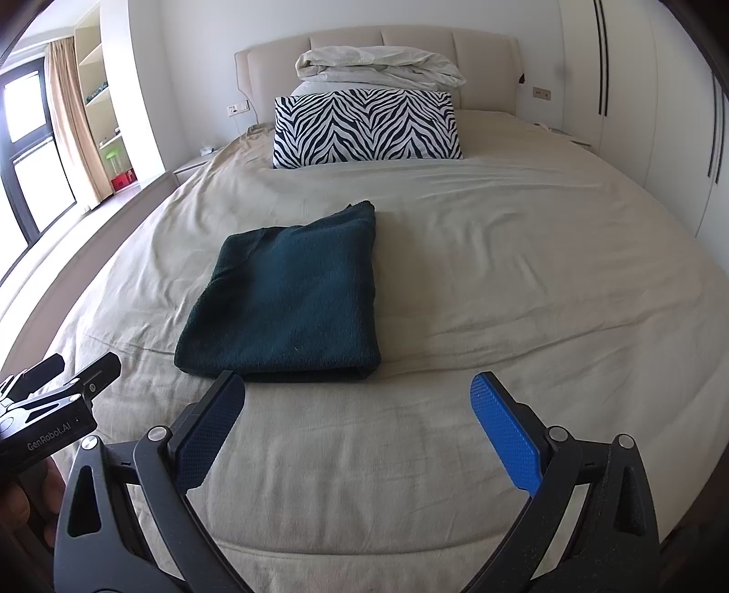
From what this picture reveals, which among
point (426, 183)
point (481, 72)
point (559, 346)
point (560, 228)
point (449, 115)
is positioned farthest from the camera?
point (481, 72)

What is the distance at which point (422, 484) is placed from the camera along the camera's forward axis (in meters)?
0.19

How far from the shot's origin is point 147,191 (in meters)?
1.38

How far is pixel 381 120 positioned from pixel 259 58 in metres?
1.32

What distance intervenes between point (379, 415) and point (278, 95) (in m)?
1.91

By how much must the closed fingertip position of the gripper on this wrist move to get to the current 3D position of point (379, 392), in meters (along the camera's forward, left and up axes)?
(0.131, -0.022, -0.059)

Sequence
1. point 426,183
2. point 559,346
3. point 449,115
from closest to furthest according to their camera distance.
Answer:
1. point 559,346
2. point 426,183
3. point 449,115

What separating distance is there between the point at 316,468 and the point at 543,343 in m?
0.27

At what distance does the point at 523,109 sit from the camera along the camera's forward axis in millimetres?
1565

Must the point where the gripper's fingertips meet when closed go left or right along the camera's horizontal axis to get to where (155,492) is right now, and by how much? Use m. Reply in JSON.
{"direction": "left", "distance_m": 0.049}

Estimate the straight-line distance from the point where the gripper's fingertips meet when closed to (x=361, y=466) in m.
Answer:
0.14

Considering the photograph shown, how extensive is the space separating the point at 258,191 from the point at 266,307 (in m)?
0.49

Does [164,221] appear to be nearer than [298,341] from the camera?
No

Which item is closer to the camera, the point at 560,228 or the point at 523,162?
the point at 560,228

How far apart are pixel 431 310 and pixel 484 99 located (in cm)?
189.2

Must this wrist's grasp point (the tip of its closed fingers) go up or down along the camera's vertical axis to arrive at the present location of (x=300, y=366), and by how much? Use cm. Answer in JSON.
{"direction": "down", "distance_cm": 3.3}

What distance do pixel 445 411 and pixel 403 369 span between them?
6.1 cm

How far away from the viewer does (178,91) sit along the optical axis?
4.783 ft

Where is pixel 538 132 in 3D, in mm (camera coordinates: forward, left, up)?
(1004, -897, 786)

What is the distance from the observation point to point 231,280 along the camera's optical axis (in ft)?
1.13

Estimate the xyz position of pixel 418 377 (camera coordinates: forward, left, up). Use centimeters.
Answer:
(26.6, -6.1, -8.3)

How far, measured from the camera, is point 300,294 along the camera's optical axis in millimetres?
316

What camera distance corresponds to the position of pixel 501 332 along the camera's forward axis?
11.38 inches

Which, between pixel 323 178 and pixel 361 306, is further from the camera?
pixel 323 178

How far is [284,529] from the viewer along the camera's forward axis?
0.17 meters

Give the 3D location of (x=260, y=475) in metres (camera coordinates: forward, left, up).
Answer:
(0.206, 0.085, -0.163)

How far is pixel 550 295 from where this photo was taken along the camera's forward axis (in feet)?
1.03
